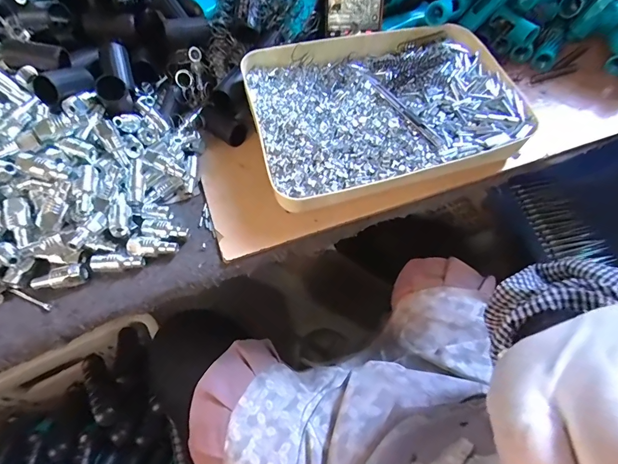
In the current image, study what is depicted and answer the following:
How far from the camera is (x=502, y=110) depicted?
43.4 centimetres

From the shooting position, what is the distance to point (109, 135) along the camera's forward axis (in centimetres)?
40.7

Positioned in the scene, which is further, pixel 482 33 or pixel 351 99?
pixel 482 33

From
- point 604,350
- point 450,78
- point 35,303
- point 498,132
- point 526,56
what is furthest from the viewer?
point 526,56

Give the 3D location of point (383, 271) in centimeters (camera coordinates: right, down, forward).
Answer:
(16.8, 9.0, 80.3)

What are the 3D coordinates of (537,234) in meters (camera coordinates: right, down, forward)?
(0.426, 0.006, 0.666)

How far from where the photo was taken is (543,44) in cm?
53.4

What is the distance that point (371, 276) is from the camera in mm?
809

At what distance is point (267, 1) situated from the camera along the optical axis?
464 mm

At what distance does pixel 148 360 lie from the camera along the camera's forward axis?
22.38 inches

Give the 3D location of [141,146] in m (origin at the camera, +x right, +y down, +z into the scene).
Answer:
(-0.209, -0.106, 0.433)

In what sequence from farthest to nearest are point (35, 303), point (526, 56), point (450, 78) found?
point (526, 56), point (450, 78), point (35, 303)

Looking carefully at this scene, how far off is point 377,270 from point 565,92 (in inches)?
18.04

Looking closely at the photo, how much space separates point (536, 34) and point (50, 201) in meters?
0.652

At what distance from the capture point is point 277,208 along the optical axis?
0.404m

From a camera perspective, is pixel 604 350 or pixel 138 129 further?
pixel 138 129

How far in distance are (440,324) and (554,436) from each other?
1.473 ft

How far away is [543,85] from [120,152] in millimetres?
582

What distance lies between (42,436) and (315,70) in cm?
66.0

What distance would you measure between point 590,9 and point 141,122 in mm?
631

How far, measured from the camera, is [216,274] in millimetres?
387

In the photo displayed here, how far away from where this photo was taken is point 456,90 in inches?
18.01

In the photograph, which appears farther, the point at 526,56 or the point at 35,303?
the point at 526,56
